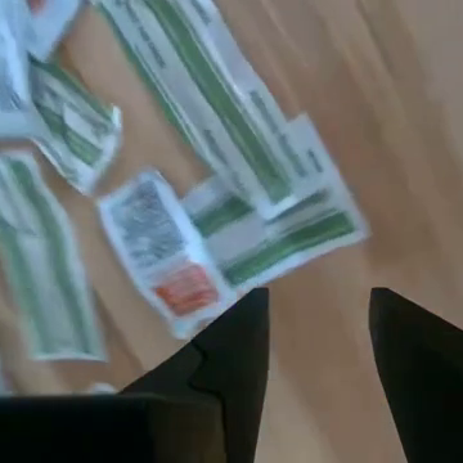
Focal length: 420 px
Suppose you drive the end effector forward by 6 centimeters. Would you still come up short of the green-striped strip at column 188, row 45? No
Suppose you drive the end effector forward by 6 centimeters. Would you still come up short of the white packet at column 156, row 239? No
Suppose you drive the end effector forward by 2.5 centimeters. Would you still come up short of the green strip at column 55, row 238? Yes
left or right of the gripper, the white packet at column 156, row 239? The side of the gripper that the white packet at column 156, row 239 is on is the left.
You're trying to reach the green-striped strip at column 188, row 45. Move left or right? For alignment with the green-striped strip at column 188, row 45, the direction of travel is left.
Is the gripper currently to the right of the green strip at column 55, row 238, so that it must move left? Yes
